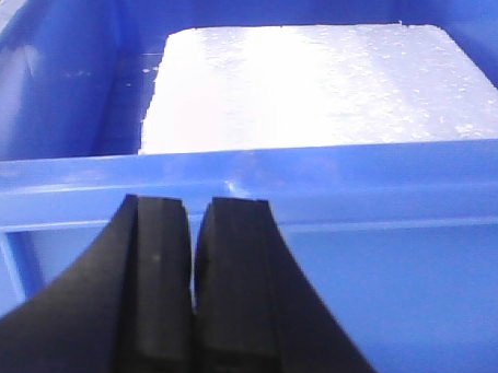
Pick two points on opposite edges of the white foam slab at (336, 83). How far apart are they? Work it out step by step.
Actual size ≈ 23.6 cm
Endpoints: (154, 92), (485, 77)
Size in the image = sqrt((485 - 154)^2 + (92 - 77)^2) = 331 px
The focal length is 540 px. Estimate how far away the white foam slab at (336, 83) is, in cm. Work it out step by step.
Depth = focal length * actual size / size in the image = 540 * 23.6 / 331 = 38.5 cm
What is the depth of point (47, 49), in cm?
34.4
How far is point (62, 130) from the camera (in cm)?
37.2
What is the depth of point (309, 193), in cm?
15.5
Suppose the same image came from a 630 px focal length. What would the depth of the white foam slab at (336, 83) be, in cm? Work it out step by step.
Depth = focal length * actual size / size in the image = 630 * 23.6 / 331 = 44.9 cm
